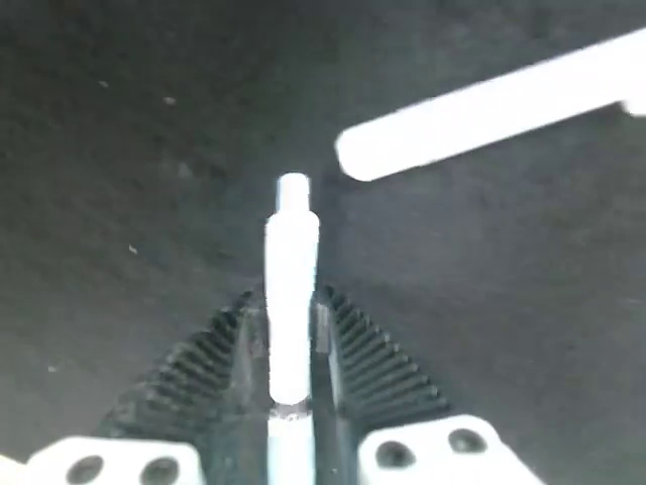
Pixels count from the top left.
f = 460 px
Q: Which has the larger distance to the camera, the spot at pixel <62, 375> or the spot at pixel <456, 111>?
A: The spot at pixel <62, 375>
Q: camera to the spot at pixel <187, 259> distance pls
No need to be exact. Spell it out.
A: Thirteen centimetres
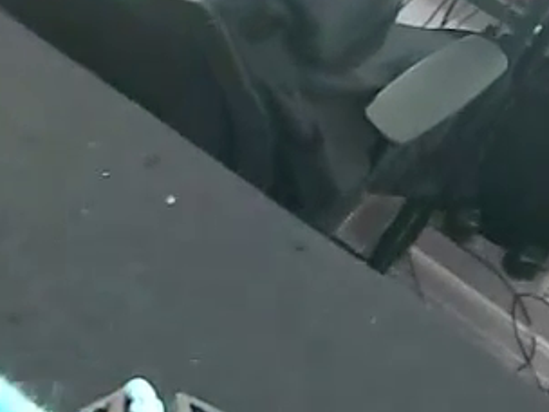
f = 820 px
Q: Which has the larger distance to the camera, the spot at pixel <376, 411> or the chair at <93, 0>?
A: The chair at <93, 0>
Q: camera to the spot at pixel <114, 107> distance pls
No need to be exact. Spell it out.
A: Fifty-one centimetres
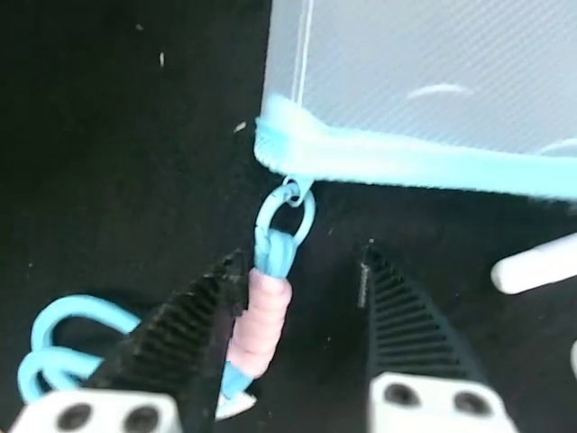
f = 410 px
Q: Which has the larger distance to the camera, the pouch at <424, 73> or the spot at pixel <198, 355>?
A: The pouch at <424, 73>
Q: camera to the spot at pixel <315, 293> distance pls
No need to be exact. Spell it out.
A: Fourteen centimetres
